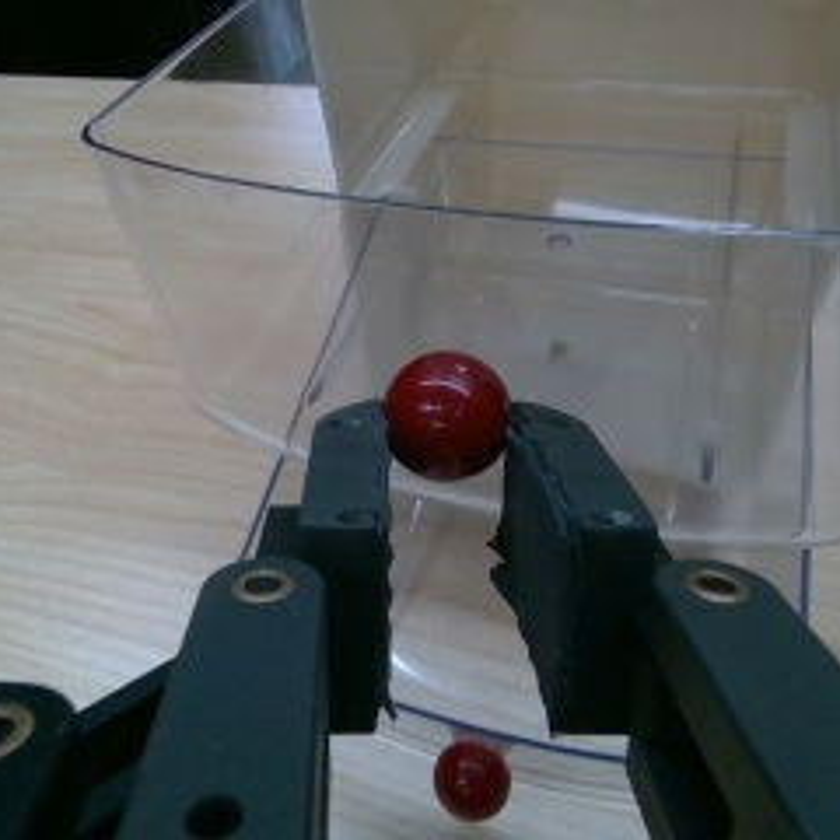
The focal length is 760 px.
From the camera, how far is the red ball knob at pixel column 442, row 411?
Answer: 101 millimetres
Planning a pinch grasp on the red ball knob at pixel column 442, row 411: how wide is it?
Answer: 17 millimetres
